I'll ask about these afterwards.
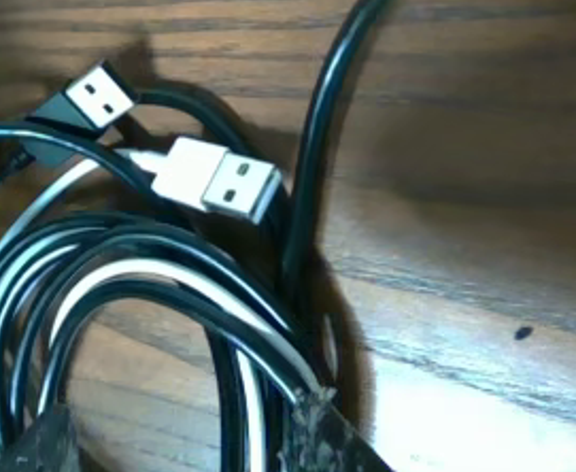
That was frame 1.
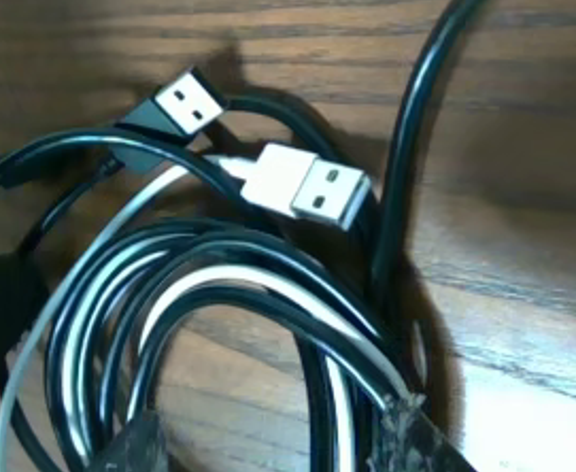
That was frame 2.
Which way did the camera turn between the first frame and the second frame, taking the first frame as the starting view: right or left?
left
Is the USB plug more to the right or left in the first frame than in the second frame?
left
